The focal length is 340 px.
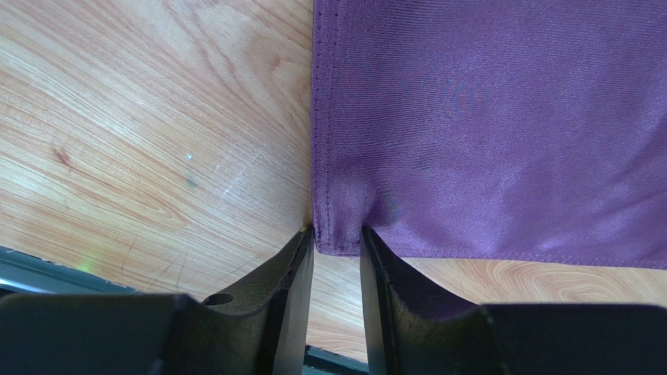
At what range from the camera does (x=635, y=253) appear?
159 mm

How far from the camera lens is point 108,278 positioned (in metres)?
0.188

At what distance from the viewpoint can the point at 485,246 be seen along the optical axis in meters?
0.157

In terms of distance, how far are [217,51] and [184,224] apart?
0.086m

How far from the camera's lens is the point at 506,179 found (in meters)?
0.125

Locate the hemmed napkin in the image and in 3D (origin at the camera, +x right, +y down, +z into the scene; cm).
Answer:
(485, 133), at (4.9, -1.9, 11.1)

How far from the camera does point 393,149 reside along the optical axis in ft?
0.379

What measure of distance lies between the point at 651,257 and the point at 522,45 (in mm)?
142

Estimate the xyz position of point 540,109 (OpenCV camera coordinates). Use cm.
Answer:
(6.3, -2.5, 10.4)

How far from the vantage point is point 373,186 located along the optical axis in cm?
12.8

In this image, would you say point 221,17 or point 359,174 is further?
point 359,174

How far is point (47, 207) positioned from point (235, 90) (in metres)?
0.108

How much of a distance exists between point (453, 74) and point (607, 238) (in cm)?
11.9

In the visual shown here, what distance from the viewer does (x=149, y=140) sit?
115mm

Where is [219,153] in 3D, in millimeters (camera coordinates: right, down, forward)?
(-42, -13, 119)

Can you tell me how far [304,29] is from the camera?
0.087 meters

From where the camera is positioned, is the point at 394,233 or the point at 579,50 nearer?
the point at 579,50

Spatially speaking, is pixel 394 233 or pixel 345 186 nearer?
pixel 345 186
